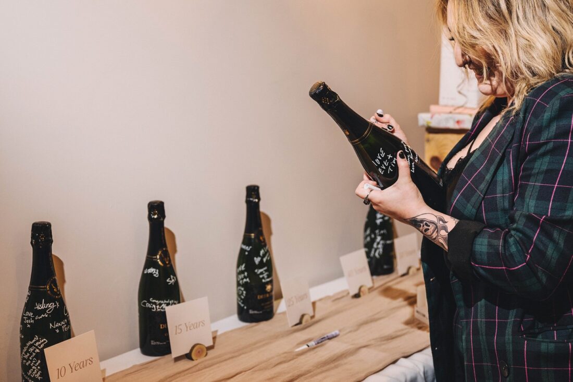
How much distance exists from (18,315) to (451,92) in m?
1.49

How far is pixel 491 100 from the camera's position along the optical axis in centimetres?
111

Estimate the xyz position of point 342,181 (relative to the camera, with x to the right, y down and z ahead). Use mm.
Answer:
(178, -31, 1619)

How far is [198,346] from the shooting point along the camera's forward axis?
1115mm

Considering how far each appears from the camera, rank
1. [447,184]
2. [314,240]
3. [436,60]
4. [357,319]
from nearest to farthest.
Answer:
1. [447,184]
2. [357,319]
3. [314,240]
4. [436,60]

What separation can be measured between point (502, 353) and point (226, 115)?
0.81 meters

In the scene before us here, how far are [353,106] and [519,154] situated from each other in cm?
80

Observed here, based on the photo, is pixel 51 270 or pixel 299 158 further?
pixel 299 158

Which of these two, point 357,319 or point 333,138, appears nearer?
point 357,319

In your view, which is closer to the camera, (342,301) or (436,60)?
(342,301)

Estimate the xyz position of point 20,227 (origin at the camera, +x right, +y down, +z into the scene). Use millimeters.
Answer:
(-512, 71, 978)

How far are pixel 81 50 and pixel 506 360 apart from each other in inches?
38.9

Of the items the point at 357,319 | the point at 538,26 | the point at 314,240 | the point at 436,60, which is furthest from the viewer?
the point at 436,60

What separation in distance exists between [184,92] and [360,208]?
758 millimetres

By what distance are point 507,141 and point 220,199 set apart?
699 mm

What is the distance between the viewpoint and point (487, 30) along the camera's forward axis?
849 mm

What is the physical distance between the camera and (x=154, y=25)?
1116 millimetres

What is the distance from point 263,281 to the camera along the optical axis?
4.29 ft

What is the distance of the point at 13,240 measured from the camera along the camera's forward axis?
3.20ft

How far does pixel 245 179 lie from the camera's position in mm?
1340

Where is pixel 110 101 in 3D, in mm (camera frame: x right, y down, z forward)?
(-370, -187, 1067)

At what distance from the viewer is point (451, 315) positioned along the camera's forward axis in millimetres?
1073

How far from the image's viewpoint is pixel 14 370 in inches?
39.4
